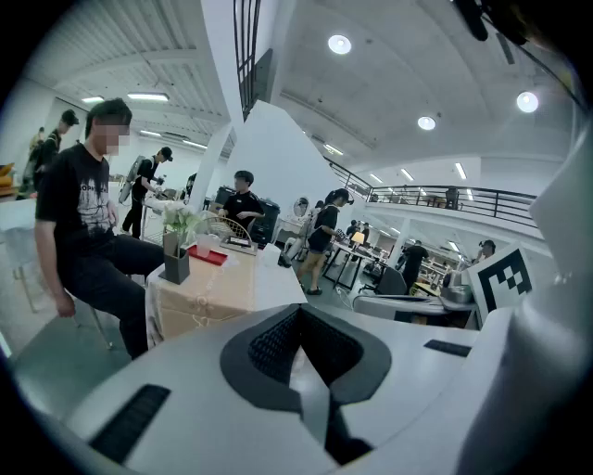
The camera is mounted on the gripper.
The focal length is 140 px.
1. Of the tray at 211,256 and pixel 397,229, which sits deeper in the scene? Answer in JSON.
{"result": "pixel 397,229"}
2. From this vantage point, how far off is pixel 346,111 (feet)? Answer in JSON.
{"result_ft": 13.1}
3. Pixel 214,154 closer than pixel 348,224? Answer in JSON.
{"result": true}
